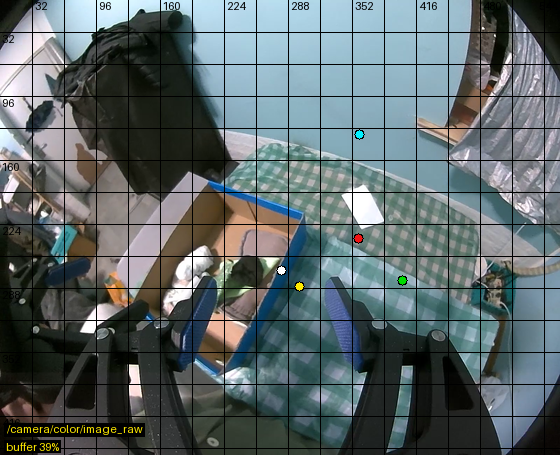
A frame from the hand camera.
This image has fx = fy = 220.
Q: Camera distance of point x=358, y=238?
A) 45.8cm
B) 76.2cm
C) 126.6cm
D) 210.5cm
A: B
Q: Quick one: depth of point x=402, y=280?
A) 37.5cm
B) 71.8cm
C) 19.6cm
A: A
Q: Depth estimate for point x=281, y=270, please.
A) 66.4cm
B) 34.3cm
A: B
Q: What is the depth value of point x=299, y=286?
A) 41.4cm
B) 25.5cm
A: A
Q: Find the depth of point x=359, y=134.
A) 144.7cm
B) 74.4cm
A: B
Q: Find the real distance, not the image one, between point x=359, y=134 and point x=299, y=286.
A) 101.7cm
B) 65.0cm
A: B
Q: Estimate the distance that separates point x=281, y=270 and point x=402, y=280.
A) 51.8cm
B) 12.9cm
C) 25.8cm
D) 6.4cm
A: C
